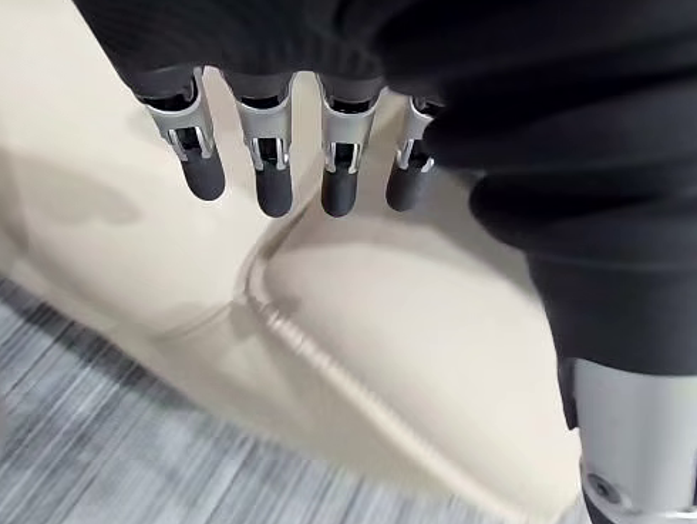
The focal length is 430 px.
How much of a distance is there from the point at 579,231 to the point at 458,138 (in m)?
0.02

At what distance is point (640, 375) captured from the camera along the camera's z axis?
2.56 inches

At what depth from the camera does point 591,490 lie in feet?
0.30

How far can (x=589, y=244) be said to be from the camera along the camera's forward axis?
55 mm

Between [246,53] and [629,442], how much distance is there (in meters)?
0.10

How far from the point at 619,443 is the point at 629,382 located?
0.02 meters

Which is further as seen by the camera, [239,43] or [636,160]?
[239,43]

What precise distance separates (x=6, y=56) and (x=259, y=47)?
0.558ft

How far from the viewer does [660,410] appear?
0.07 metres

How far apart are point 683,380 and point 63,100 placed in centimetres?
24.0

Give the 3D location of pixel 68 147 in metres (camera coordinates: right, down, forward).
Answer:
(-0.129, -0.053, 0.203)

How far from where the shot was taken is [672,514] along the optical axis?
8.0cm

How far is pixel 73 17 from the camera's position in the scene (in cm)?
18.9

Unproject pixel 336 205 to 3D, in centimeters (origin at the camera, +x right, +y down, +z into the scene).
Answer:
(-0.5, -2.5, 19.1)

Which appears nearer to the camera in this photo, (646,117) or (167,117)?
(646,117)

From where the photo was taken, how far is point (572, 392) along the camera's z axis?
0.265 ft

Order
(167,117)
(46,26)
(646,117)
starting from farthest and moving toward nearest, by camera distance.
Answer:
1. (46,26)
2. (167,117)
3. (646,117)

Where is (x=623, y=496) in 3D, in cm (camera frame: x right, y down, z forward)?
(5.4, 4.6, 8.3)

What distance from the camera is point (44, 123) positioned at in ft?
0.65

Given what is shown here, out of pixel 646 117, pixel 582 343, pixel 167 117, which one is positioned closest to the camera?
pixel 646 117

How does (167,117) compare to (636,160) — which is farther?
(167,117)

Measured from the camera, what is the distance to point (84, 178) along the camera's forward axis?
0.21 metres
